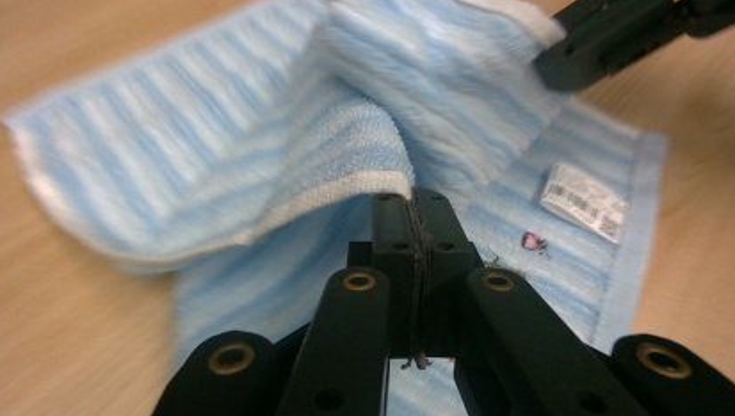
What's the distance from my viewpoint to the white label at pixel (584, 201)? Use mm.
187 mm
Need depth of the point at (623, 322) from the camera. Use mm.
160 mm
Depth estimate for the point at (257, 365), please. Use mm.
58 mm
